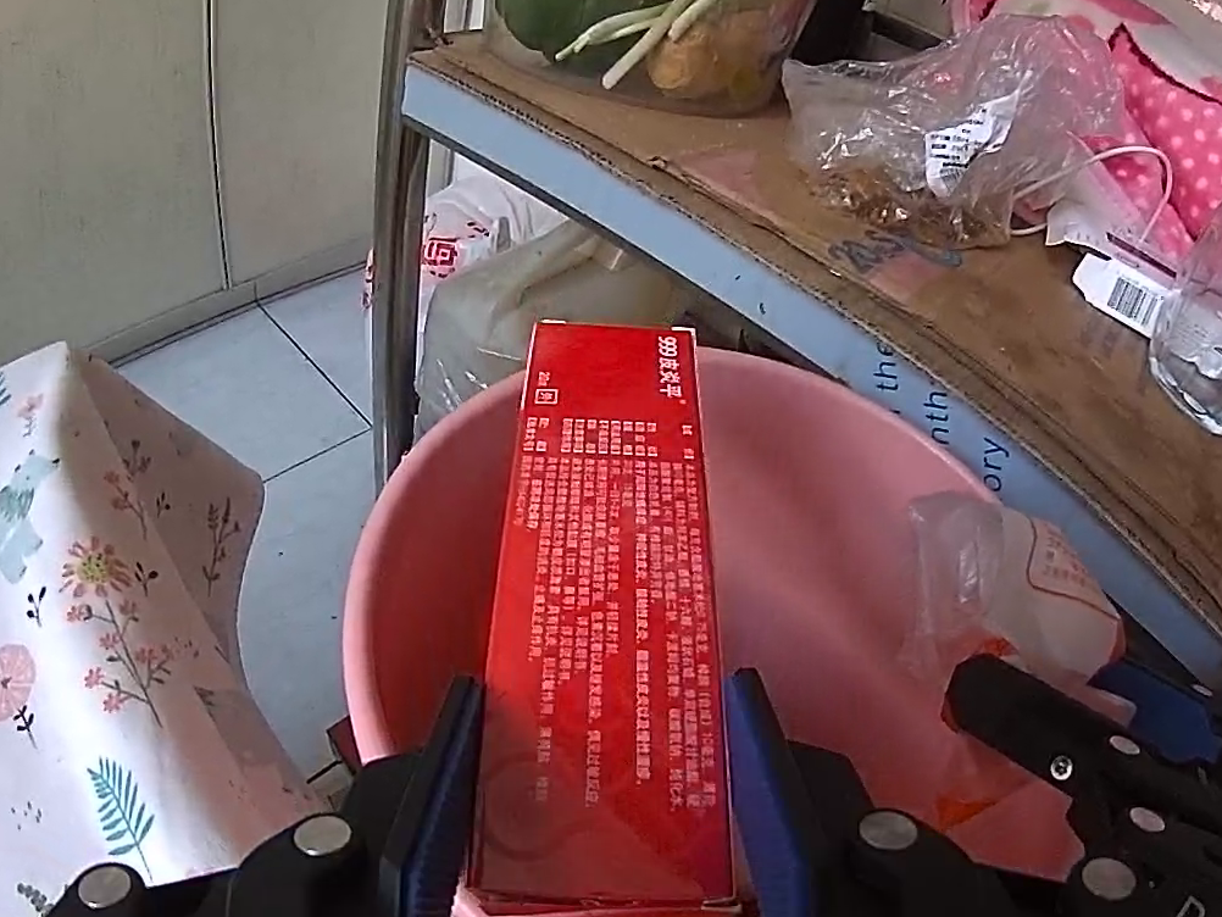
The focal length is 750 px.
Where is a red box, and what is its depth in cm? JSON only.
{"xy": [609, 617], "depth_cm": 13.1}
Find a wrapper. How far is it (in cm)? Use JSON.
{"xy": [1017, 581], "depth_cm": 15.1}
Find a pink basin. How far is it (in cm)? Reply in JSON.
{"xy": [420, 532], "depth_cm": 20.5}
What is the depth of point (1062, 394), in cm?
25.3
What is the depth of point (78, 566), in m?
0.162
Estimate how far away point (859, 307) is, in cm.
28.0
